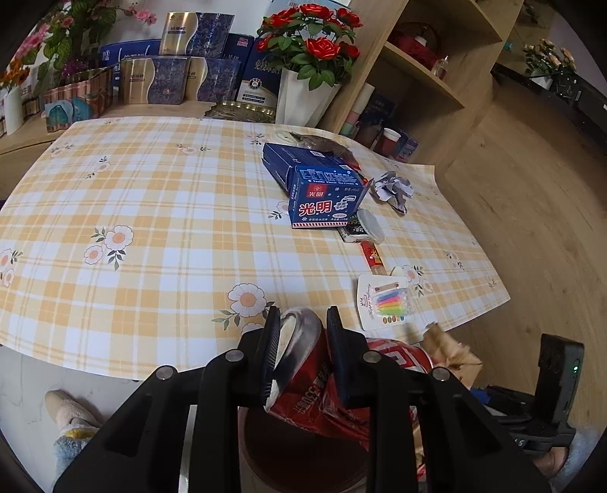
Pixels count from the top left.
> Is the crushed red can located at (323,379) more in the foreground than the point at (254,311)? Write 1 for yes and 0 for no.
1
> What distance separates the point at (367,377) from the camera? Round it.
about 0.07 m
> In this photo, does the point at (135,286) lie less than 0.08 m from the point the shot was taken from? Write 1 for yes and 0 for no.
0
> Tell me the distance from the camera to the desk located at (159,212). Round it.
about 0.26 m
